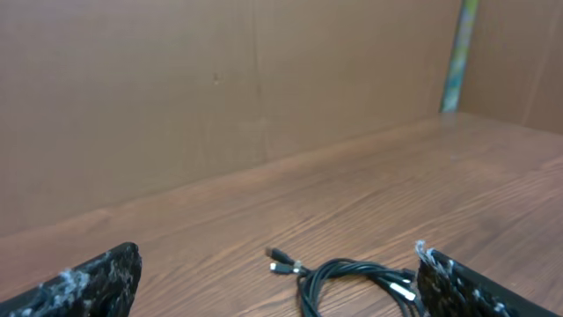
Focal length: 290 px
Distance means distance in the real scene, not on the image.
Estimate the distance that separates pixel (529, 133) and pixel (526, 88). A straight line from pixel (529, 133) to pixel (526, 88) would be 14.0 centimeters long.
how far is pixel (448, 122) from pixel (515, 219) in real life Pixel (515, 219) and pixel (448, 122) are 51.3 centimeters apart.
For this image, determine the depth of pixel (515, 219). The camera depth at pixel (515, 219) is 48.7 centimeters.
Please tell me the depth of pixel (135, 197) as seen from the camera. The camera is separated from pixel (135, 197) by 62.7 centimeters.
Depth-wise, which is further back, pixel (529, 133) or pixel (448, 122)? Of pixel (529, 133) and pixel (448, 122), the one sitting further away is pixel (448, 122).
distance from camera to pixel (201, 90)? From the lens, pixel (201, 90) is about 61.5 centimeters away.
Find the distance between pixel (526, 88) and the camera. The depth of pixel (526, 88) is 83.5 centimeters.
